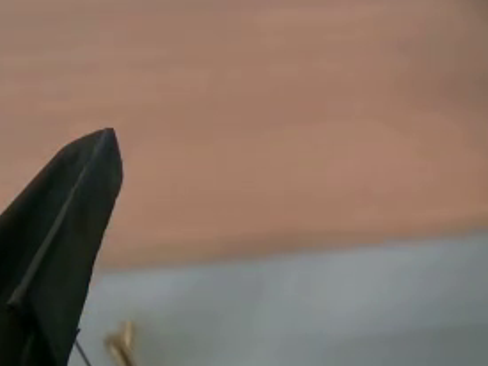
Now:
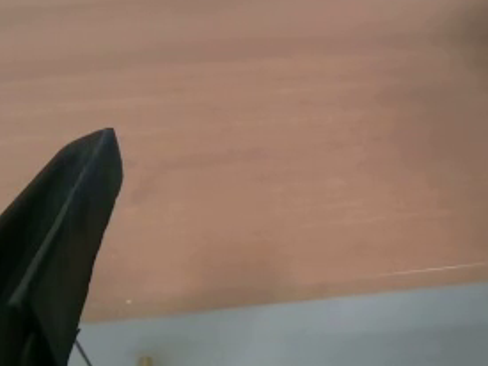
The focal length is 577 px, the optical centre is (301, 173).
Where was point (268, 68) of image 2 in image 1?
[269, 20]
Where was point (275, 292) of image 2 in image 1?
[279, 240]
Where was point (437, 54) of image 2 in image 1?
[446, 7]
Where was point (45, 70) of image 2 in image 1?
[32, 23]
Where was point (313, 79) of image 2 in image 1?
[315, 30]
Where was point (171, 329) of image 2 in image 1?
[166, 286]
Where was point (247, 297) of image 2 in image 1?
[248, 246]
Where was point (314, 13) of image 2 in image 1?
out of view
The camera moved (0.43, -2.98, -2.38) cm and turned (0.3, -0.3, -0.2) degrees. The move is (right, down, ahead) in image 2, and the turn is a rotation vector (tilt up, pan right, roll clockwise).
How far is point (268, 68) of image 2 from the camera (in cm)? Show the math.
Match in image 1: (269, 20)
Lens distortion: small
With the camera's turn undone = (269, 20) rotated by (-0.3, 0.3, 0.2) degrees = (273, 23)
Disparity in y = 23 - 68 = -45 px
Pixels from centre = 23 - 173 = -150 px
Depth = (focal length * move down - pixels from centre * move ahead) / disparity = (577 * (-2.98) - (-150) * (-2.38)) / (-45) = (-1719.46 - 357) / (-45) = -2076.46 / (-45) = 46.1 cm
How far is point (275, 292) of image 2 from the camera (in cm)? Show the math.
Match in image 1: (279, 240)
Lens distortion: small
With the camera's turn undone = (279, 240) rotated by (-0.3, 0.3, 0.2) degrees = (282, 243)
Disparity in y = 243 - 292 = -49 px
Pixels from centre = 243 - 173 = 70 px
Depth = (focal length * move down - pixels from centre * move ahead) / disparity = (577 * (-2.98) - 70 * (-2.38)) / (-49) = (-1719.46 - (-166.6)) / (-49) = -1552.86 / (-49) = 31.7 cm
